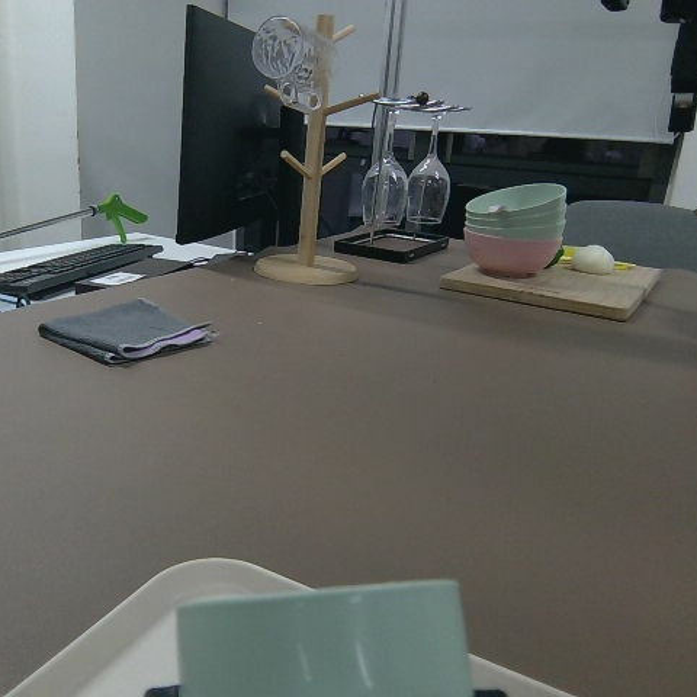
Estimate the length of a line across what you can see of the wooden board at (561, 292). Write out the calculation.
Actual span: about 24.3 cm
Edges: (458, 291), (646, 293)
Span in pixels = sqrt((646 - 458)^2 + (293 - 291)^2) = 188 px
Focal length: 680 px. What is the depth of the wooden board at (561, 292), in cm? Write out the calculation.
Distance = focal length * actual span / span in pixels = 680 * 24.3 / 188 = 87.9 cm
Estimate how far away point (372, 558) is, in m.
0.345
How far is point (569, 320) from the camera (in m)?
0.809
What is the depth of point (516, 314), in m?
0.818
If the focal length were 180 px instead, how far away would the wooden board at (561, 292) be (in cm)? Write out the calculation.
Distance = focal length * actual span / span in pixels = 180 * 24.3 / 188 = 23.3 cm
